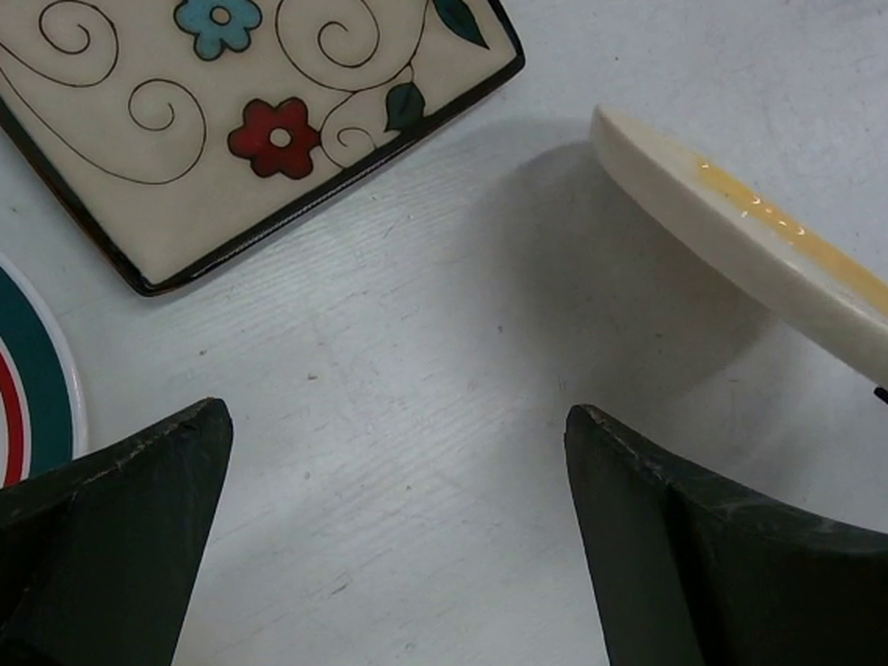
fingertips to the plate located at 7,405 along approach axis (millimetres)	44
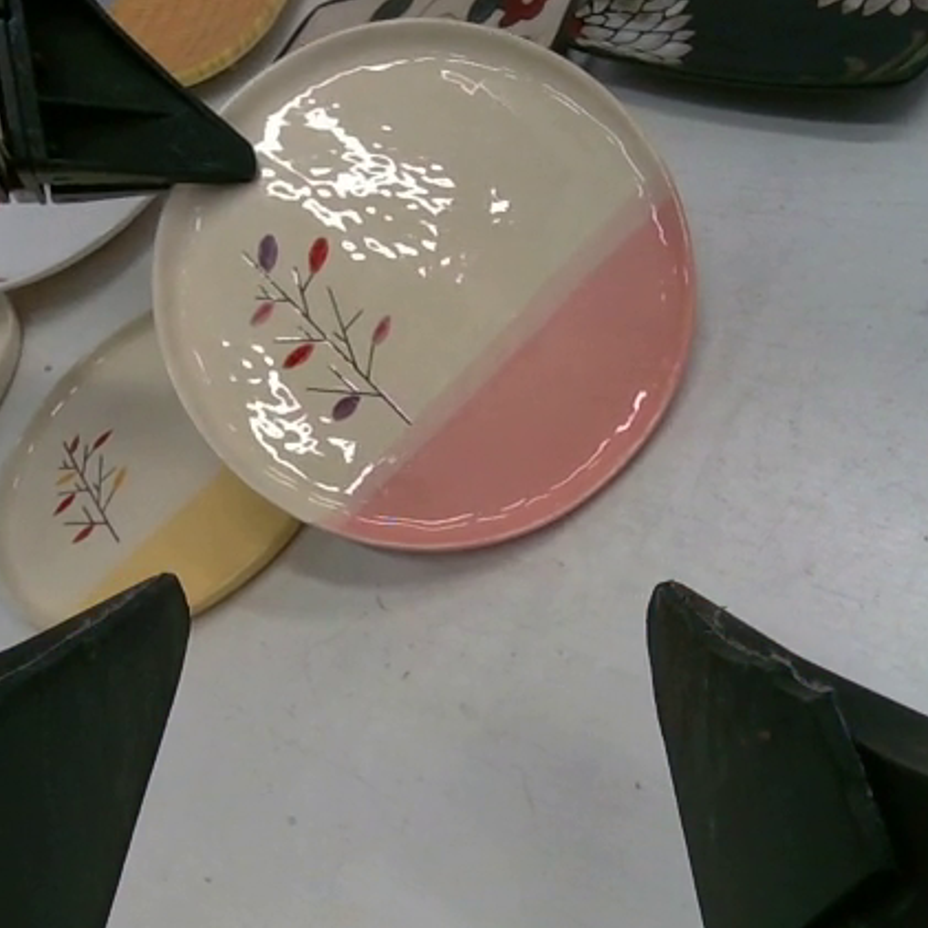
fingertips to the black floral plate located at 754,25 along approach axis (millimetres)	382
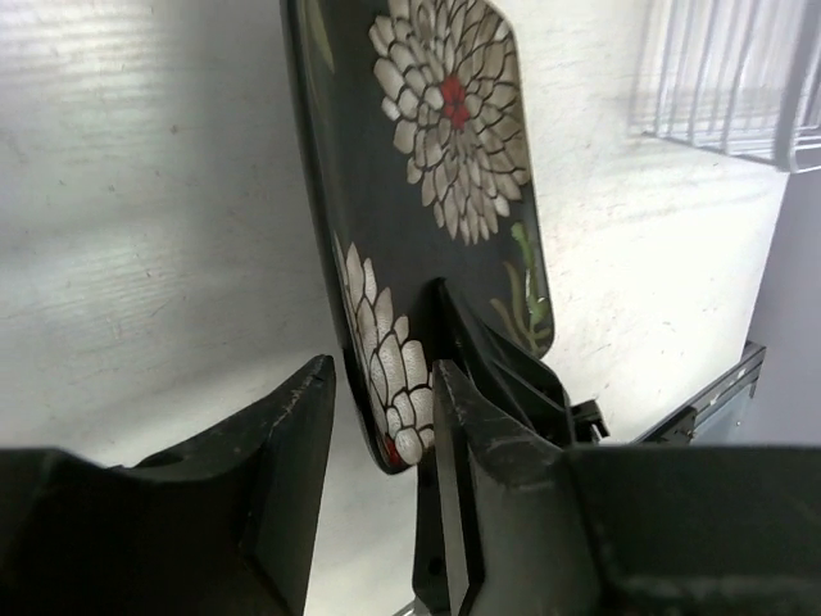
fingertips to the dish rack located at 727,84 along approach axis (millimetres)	292
